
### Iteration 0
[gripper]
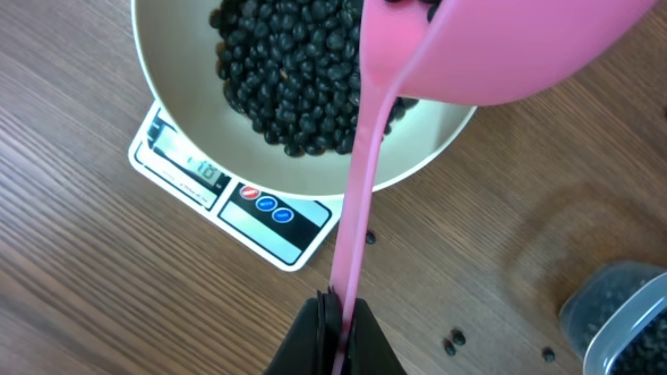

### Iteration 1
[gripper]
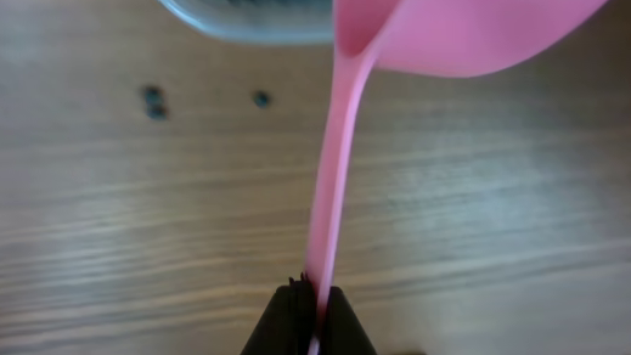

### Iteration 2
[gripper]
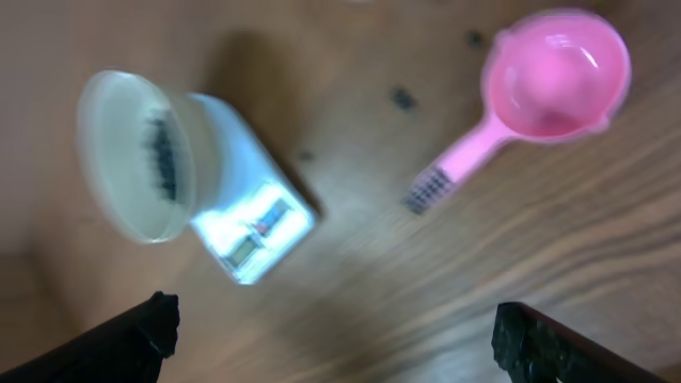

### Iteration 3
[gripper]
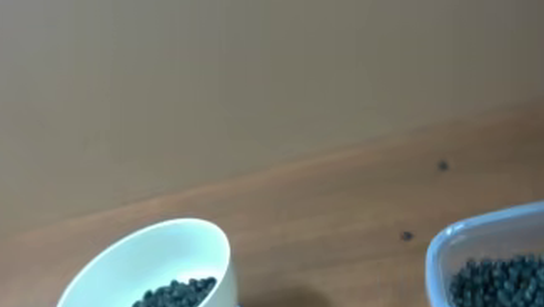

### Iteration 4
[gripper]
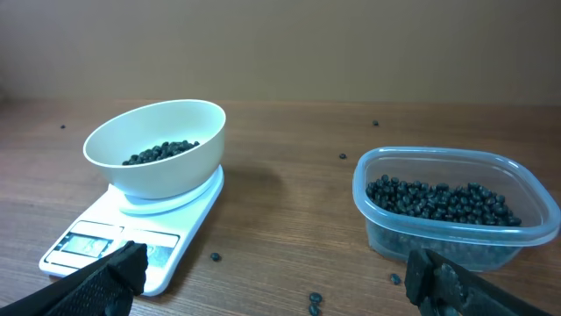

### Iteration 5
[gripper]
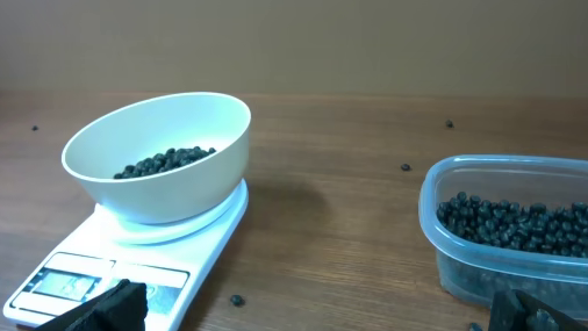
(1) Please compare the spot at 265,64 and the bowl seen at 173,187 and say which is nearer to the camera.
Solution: bowl seen at 173,187
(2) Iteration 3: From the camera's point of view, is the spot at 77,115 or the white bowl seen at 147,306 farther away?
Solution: spot at 77,115
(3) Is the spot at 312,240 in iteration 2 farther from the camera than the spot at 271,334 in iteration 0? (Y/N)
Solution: Y
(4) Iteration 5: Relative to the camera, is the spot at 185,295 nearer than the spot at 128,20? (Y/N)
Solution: Y
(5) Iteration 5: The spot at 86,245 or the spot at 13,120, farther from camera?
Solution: spot at 13,120
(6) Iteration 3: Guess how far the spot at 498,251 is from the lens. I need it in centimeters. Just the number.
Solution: 42.9
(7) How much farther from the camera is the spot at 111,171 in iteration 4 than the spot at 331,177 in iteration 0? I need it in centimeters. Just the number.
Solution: 8.7
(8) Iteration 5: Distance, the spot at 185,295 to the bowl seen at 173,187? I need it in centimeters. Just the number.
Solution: 8.4
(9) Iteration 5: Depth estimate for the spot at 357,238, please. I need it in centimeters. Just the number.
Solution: 35.0
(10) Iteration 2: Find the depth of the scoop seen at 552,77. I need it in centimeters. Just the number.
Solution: 21.4
